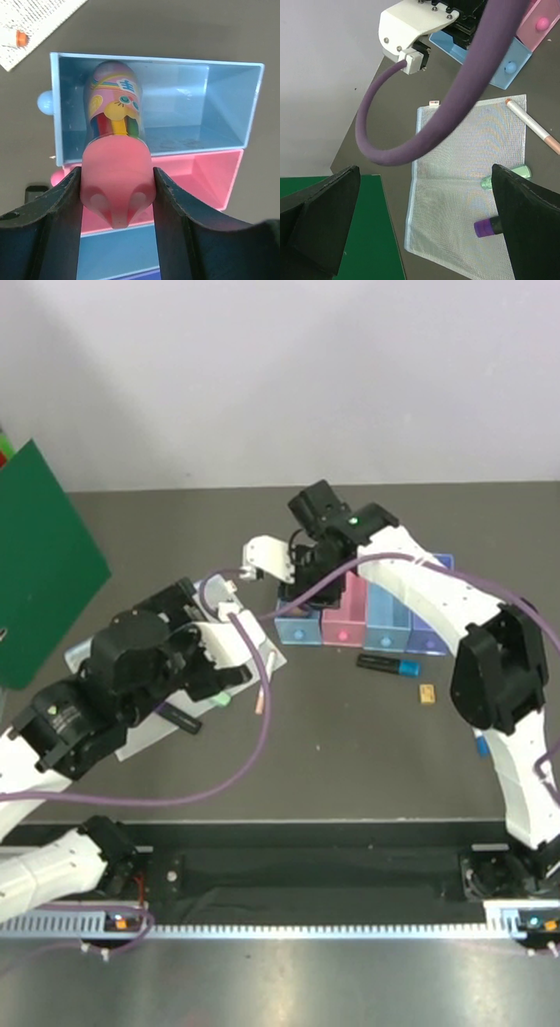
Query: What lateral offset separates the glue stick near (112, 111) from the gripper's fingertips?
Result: left: 4 mm
